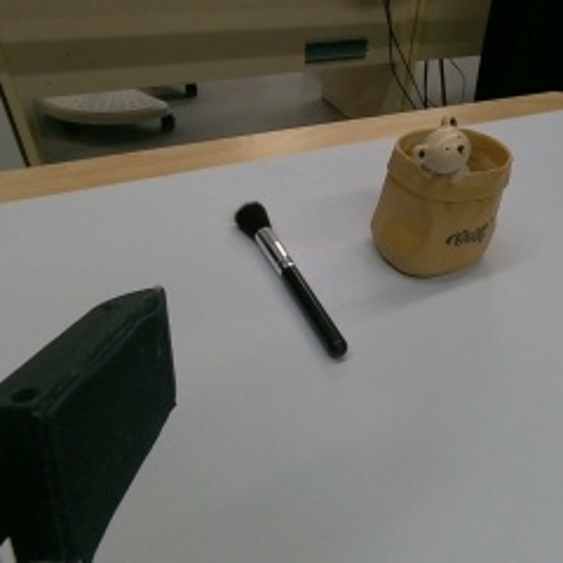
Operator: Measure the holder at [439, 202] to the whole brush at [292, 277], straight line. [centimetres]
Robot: About 10.2 cm.
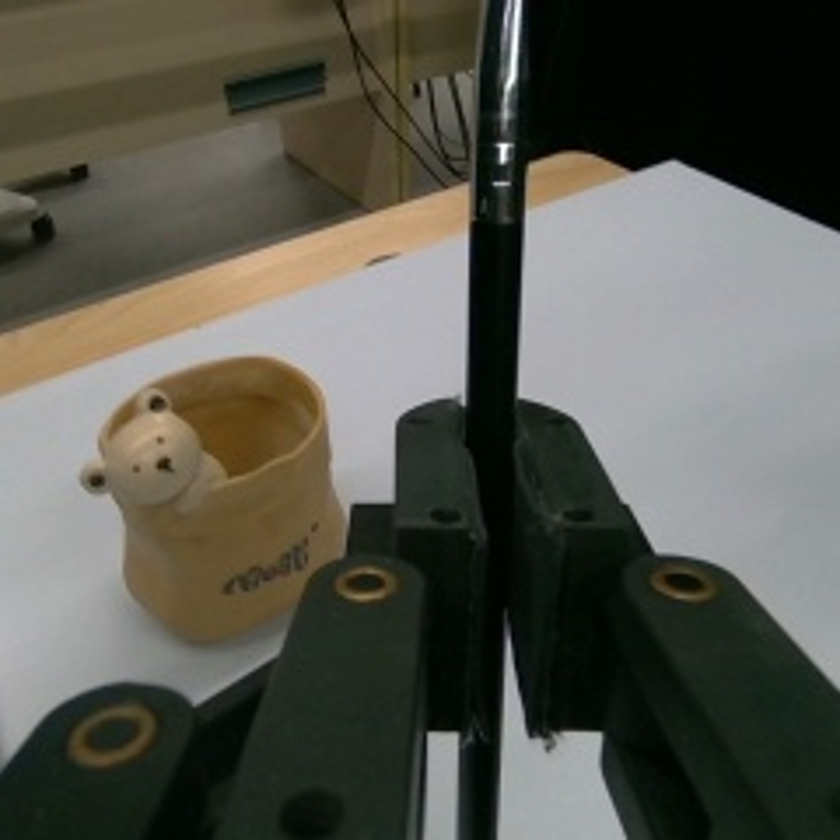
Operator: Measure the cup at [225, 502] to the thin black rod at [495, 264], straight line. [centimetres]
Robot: About 17.0 cm.
